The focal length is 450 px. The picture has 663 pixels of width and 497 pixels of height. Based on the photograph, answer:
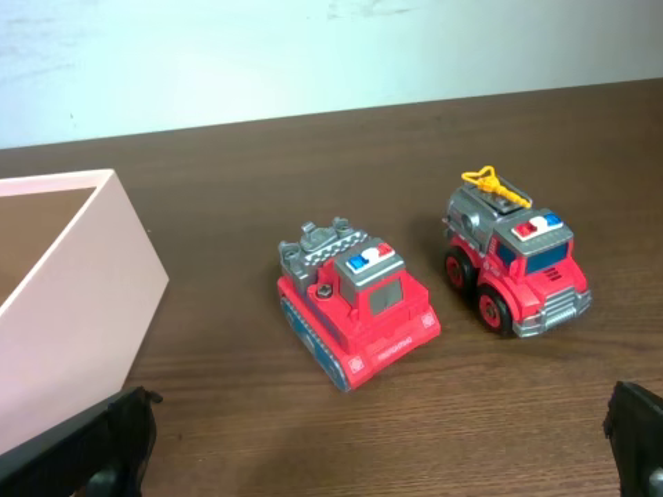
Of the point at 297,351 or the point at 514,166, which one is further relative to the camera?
the point at 514,166

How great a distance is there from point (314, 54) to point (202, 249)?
29.3cm

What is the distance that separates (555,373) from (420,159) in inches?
10.90

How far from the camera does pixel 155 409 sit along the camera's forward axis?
0.282m

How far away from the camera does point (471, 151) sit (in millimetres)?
473

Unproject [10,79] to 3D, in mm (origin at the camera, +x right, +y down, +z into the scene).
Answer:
(-388, -205, 573)

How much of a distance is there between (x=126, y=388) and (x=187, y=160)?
309 millimetres

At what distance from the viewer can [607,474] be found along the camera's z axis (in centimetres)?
21.2

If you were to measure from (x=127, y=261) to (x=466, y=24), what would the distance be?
461 mm

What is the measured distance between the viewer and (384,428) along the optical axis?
0.250 m

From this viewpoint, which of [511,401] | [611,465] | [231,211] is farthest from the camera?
[231,211]

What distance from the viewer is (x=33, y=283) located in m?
0.227

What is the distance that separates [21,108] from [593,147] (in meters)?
0.685

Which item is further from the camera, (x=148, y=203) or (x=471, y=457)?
(x=148, y=203)

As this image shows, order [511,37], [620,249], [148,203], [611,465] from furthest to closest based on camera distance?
1. [511,37]
2. [148,203]
3. [620,249]
4. [611,465]

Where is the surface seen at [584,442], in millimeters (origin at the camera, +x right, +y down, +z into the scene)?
(134, 103, 225)

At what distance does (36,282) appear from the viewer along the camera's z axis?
0.228 m

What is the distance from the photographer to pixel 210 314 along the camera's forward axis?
338mm

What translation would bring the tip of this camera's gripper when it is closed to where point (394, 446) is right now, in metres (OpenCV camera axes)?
(0.027, 0.073, 0.146)

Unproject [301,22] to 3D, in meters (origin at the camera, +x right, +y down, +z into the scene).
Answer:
(-0.034, -0.264, 0.525)

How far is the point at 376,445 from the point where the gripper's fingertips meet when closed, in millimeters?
166

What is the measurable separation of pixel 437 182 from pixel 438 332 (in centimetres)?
20.4

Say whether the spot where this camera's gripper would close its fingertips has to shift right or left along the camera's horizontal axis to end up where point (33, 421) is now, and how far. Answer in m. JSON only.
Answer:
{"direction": "left", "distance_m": 0.146}

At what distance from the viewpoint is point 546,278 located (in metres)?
0.258

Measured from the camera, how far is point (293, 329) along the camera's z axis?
31.1 centimetres

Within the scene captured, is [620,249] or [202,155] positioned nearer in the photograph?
[620,249]

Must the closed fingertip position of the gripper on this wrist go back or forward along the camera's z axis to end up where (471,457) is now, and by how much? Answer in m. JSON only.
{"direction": "forward", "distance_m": 0.135}
